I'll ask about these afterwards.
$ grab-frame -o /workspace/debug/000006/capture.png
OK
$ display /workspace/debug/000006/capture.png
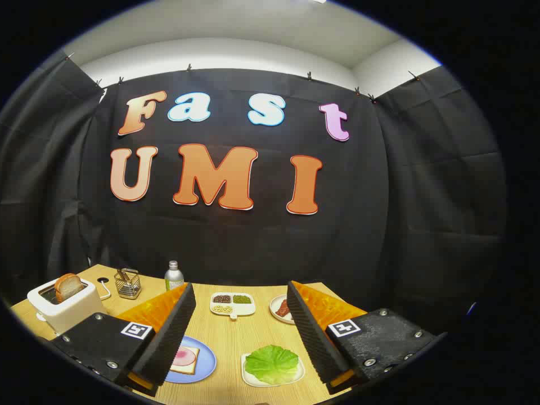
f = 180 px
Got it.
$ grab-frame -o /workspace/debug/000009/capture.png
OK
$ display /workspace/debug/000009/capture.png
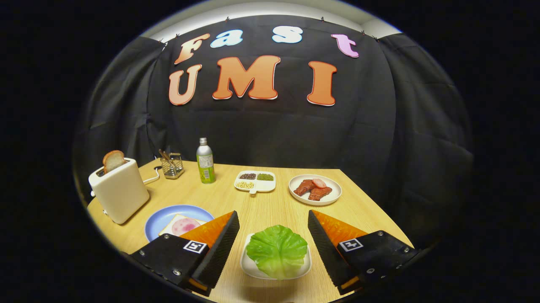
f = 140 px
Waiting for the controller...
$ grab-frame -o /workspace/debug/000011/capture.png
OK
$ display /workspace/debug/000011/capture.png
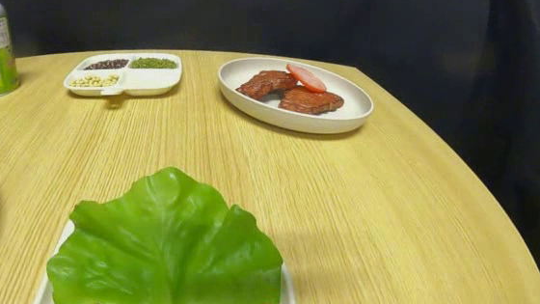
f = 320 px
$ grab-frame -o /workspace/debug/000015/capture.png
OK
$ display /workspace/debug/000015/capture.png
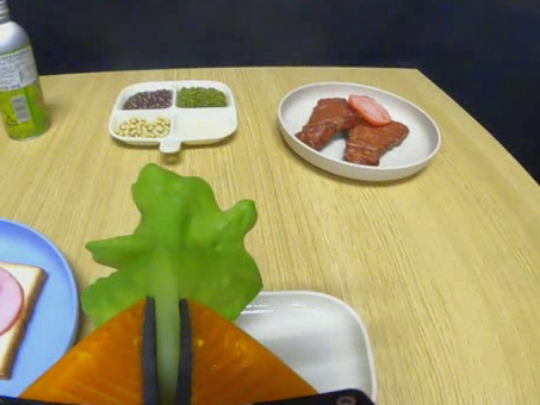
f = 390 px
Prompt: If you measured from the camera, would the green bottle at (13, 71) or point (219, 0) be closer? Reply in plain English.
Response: The green bottle at (13, 71) is nearer.

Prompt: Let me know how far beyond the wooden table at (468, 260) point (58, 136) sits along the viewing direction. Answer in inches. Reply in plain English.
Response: Around 4.2 inches, I think.

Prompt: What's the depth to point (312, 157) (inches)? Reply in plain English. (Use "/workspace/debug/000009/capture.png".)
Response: 30.2 inches or so.

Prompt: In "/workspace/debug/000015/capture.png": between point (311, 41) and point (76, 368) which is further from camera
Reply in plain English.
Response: My answer is point (311, 41).

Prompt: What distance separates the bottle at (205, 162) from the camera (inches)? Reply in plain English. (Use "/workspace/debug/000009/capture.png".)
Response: Roughly 18.9 inches from the viewpoint.

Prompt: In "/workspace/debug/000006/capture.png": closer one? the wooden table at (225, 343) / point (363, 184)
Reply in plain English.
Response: It's the wooden table at (225, 343).

